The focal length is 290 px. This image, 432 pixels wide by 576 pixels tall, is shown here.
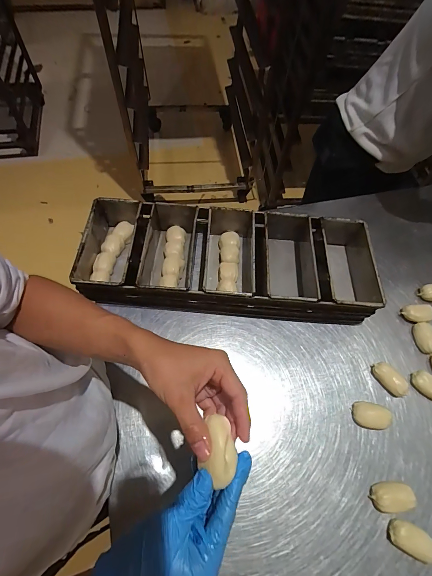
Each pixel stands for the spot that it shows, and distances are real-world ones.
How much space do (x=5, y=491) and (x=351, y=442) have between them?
518mm

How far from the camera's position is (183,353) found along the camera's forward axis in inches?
11.72

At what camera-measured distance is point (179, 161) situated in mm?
2181

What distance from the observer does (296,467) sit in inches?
19.46

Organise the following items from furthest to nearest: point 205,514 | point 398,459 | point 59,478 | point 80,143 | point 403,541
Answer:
point 80,143, point 398,459, point 403,541, point 59,478, point 205,514

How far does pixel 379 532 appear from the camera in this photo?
0.463 metres

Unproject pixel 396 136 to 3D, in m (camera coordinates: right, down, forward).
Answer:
(0.467, -0.391, 0.742)

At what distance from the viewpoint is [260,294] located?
0.541m

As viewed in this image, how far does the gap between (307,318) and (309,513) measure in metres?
0.337

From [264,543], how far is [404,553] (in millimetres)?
220

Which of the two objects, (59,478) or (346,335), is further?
(346,335)

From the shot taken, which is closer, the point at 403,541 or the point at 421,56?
the point at 403,541

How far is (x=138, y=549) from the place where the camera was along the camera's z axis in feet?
0.835

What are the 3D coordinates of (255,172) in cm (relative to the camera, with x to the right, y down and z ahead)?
(23.2, -68.0, 170.0)

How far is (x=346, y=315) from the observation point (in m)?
0.589

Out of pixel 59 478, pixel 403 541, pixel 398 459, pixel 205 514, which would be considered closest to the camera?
pixel 205 514

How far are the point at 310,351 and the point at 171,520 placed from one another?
0.421 metres

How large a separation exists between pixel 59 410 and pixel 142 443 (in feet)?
0.786

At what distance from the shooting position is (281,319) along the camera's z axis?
2.018 feet

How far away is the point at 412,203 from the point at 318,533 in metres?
0.826

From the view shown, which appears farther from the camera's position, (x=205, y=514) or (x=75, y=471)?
(x=75, y=471)

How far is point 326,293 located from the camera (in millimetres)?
550

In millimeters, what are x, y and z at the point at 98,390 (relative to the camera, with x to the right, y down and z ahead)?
(-169, 147, 414)
